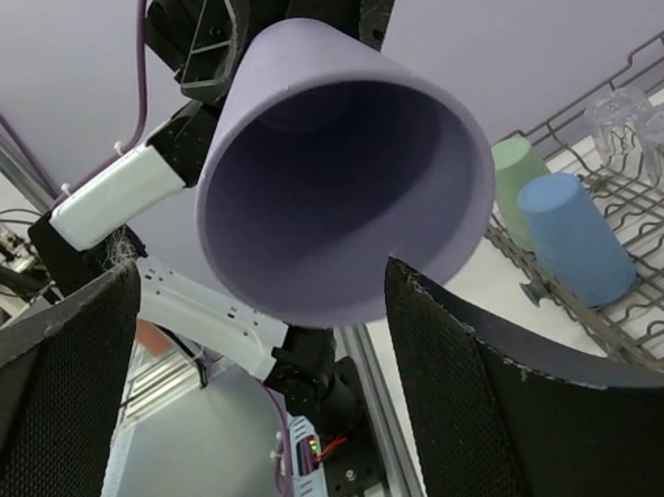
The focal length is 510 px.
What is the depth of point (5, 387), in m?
0.07
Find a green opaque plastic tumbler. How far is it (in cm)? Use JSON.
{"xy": [519, 164], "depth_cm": 58.8}
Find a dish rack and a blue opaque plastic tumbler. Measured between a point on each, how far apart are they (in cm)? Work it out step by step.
Dish rack: pixel (641, 330), depth ≈ 48.8 cm
Blue opaque plastic tumbler: pixel (576, 245), depth ≈ 50.1 cm
Offset in the image plane ≈ 9.8 cm
Depth offset = 50.1 − 48.8 = 1.3 cm
Total distance = √(offset in the image plane² + depth offset²) = √(9.8² + 1.3²) = 9.9 cm
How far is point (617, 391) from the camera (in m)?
0.05
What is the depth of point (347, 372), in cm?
69.6
